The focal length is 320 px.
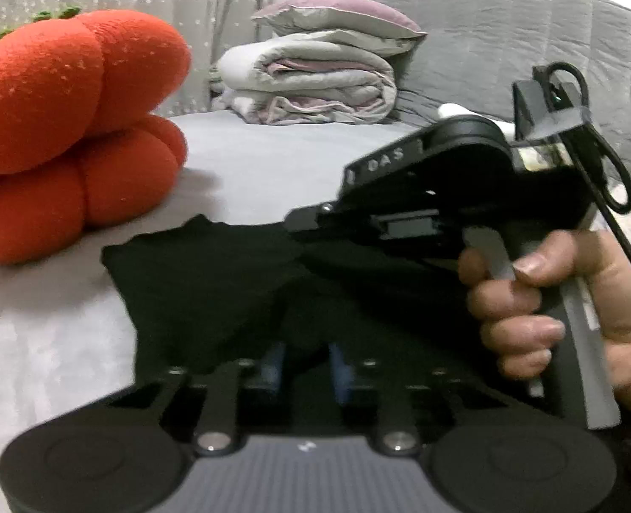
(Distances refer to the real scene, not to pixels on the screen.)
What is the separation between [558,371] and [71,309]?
293 mm

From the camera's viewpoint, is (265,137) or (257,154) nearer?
(257,154)

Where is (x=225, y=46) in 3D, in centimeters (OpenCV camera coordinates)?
(-64.4, -156.3, 190.5)

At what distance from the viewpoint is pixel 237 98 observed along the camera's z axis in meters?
1.010

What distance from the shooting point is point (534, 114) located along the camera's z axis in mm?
120

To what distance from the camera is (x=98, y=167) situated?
0.796ft

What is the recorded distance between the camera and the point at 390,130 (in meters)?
0.871

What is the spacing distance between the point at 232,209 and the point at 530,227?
0.280 metres

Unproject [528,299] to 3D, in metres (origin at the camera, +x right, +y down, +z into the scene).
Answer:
(0.099, 0.018, 0.122)

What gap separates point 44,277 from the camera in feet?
0.651

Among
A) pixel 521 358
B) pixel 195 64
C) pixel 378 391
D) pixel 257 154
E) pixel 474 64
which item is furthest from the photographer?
pixel 195 64

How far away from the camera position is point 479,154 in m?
0.116

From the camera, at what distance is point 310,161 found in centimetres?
51.3

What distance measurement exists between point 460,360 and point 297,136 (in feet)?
2.179

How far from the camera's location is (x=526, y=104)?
0.123 m

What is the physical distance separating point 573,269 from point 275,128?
82.3 cm

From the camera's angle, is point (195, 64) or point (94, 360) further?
point (195, 64)
